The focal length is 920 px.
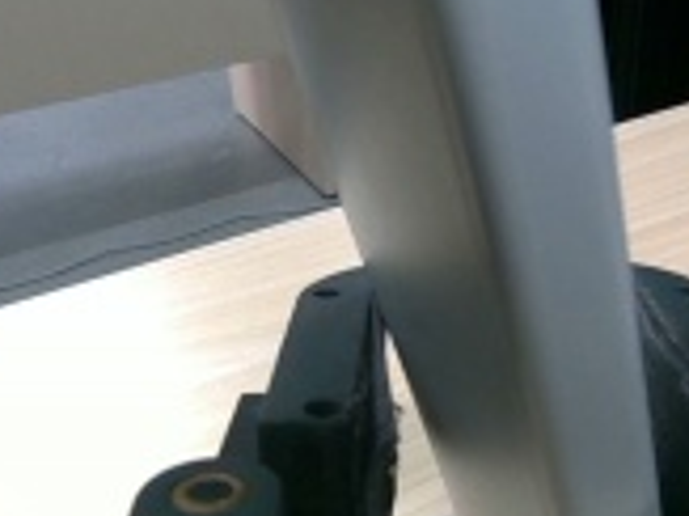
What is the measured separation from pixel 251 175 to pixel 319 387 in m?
2.035

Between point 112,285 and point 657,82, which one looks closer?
point 112,285

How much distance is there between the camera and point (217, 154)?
2211 millimetres

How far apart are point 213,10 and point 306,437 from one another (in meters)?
1.667

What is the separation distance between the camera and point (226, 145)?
88.73 inches

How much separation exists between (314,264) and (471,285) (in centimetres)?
44.9

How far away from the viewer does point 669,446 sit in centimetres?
8.2

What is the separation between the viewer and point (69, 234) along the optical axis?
1937mm

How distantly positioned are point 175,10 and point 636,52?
31.44 inches

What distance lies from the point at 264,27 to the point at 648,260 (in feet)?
4.413

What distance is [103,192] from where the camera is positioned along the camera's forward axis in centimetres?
208.7

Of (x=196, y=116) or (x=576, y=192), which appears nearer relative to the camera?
(x=576, y=192)

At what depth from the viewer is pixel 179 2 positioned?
163.3cm

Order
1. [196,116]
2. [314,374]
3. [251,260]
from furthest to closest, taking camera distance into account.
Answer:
[196,116] → [251,260] → [314,374]

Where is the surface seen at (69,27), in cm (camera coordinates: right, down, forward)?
(-45.1, -38.1, 157.4)

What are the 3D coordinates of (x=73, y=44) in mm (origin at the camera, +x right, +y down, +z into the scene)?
(-450, -358, 1596)

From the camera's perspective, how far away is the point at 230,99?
2489 millimetres

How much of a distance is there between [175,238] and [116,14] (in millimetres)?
477

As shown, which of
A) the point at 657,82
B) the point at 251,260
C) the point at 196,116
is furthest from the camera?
the point at 196,116

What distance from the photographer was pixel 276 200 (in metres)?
1.981

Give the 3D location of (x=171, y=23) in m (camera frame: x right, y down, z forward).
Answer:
(-0.298, -0.409, 1.644)

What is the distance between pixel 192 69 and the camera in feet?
5.609

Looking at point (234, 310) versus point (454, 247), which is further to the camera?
point (234, 310)
